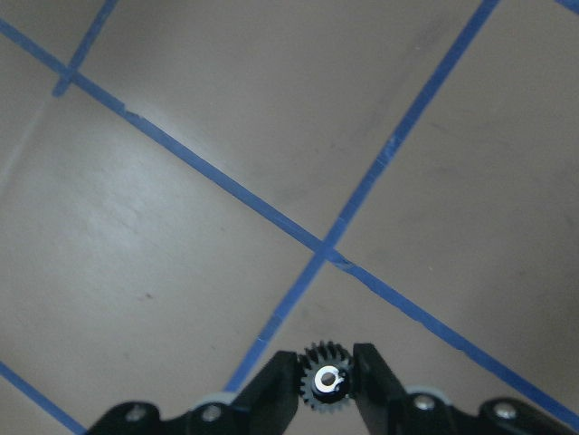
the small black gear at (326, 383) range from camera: 14.4 centimetres
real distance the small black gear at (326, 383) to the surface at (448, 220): 19.8 centimetres
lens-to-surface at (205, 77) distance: 32.6 centimetres
